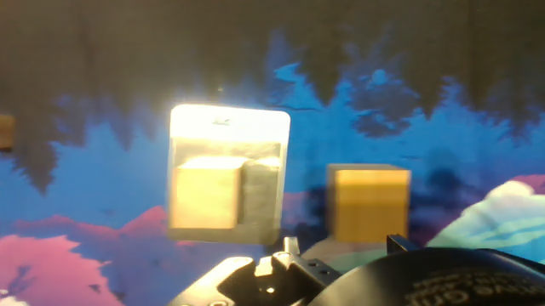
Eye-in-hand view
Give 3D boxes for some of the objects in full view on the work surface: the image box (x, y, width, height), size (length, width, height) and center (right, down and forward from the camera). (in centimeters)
- clear plastic pouch: [167, 105, 123, 139]; [12.8, 10.8, 6.8]; [-4.2, 2.3, 33.7] cm

